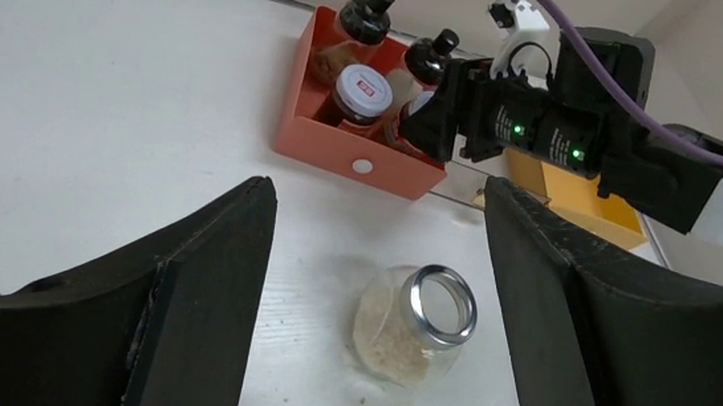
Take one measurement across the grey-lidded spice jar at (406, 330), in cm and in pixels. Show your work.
Real span: about 11.3 cm
Opposite edges: (377, 375), (448, 268)
Span in pixels = sqrt((448 - 377)^2 + (375 - 268)^2) = 128 px
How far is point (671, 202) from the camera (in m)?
0.377
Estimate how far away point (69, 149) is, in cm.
44.2
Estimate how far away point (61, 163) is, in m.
0.431
